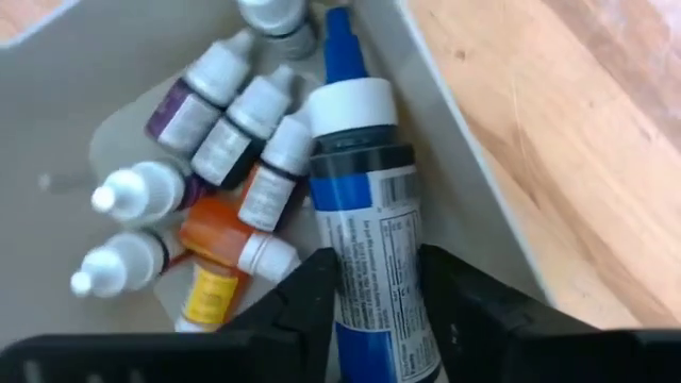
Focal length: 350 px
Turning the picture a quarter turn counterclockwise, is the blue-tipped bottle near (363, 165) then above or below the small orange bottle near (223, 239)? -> Above.
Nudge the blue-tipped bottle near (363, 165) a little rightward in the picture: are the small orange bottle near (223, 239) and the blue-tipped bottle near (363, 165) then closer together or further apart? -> Further apart.
